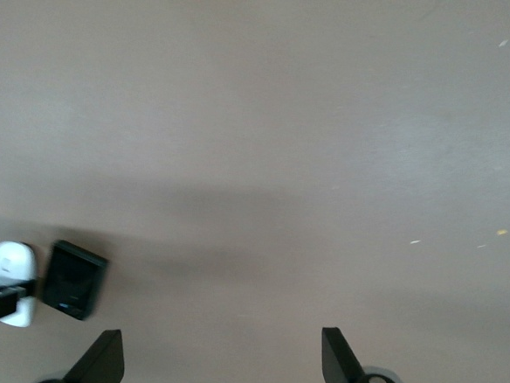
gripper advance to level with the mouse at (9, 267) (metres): 0.26
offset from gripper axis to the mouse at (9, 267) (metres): 0.28 to the left; 0.04 down
